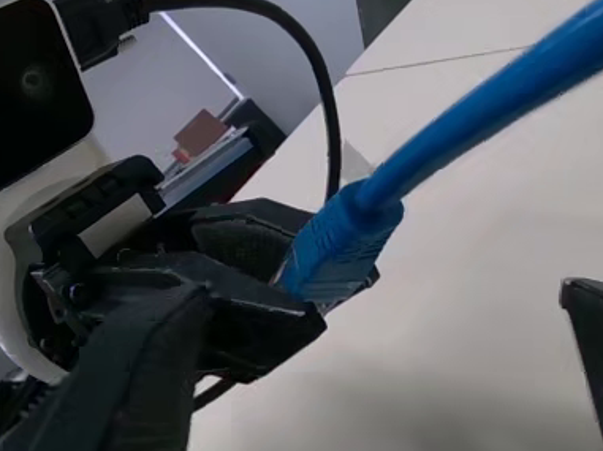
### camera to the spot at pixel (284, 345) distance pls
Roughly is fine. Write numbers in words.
Eleven centimetres

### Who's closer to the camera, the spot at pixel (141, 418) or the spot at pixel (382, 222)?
The spot at pixel (141, 418)

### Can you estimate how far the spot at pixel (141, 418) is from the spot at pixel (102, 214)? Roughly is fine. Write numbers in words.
Twelve centimetres

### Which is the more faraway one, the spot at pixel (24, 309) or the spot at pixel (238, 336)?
The spot at pixel (24, 309)

